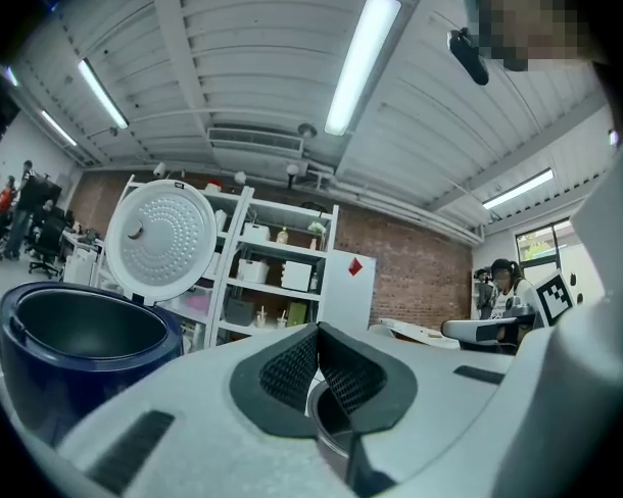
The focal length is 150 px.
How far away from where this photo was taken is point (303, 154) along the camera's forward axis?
1.948 meters

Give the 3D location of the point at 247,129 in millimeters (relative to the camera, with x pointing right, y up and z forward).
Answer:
(-856, 1599, 1662)

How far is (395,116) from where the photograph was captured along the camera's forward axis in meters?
1.188

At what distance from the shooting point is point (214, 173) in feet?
6.906

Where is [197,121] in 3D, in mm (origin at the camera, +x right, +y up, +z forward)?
(-1404, 1556, 1309)

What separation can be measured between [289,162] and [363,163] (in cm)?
105.5

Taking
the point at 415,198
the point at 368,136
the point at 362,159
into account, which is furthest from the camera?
the point at 415,198

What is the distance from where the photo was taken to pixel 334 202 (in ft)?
7.800

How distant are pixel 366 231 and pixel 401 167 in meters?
1.098

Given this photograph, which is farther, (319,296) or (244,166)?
(244,166)

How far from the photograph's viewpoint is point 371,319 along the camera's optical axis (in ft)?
6.750

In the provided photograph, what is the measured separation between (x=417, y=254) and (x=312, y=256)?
207.5 cm

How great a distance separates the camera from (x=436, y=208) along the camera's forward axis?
7.386 ft

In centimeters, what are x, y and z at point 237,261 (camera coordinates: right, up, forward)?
(-96.7, -16.9, 190.4)

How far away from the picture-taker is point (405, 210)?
7.403 feet

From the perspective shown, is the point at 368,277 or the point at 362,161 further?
the point at 362,161

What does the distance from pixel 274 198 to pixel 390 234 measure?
6.499ft

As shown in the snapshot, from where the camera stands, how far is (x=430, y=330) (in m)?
1.474

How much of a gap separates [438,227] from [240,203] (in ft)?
10.882

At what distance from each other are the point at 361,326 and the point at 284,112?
2492 millimetres

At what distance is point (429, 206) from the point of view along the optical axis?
2.432 m

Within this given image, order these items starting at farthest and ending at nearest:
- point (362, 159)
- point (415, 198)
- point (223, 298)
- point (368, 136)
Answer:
point (415, 198) > point (362, 159) > point (368, 136) > point (223, 298)

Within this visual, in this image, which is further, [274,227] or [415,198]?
[415,198]
